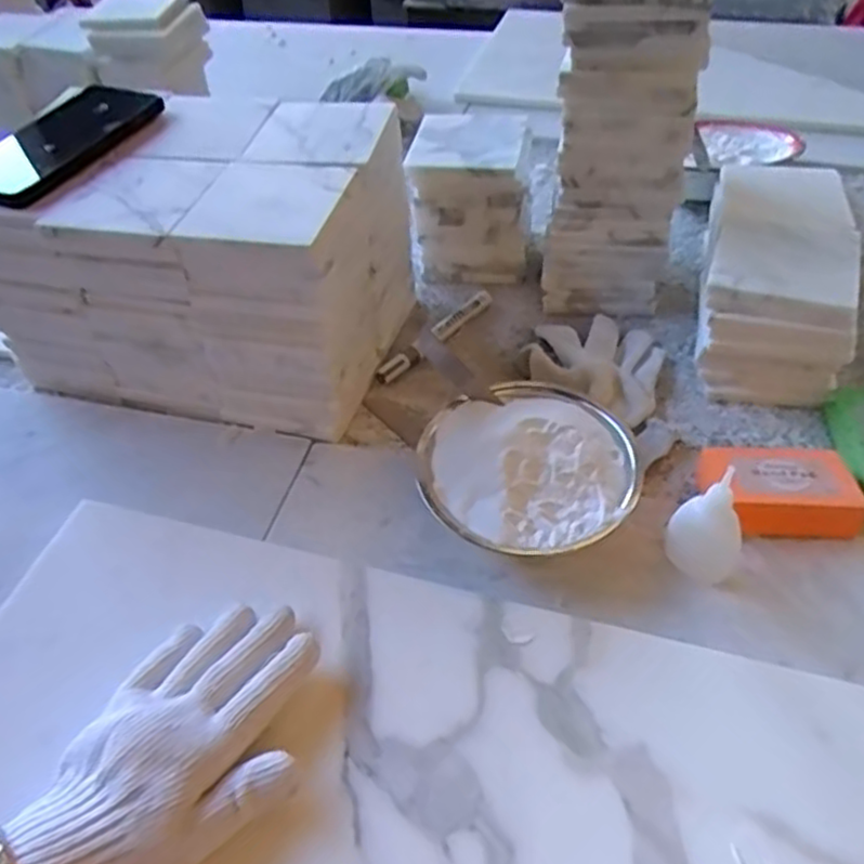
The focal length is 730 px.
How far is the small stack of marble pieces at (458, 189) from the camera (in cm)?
71.4
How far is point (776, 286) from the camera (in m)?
0.57
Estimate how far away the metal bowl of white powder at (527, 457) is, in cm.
51.0
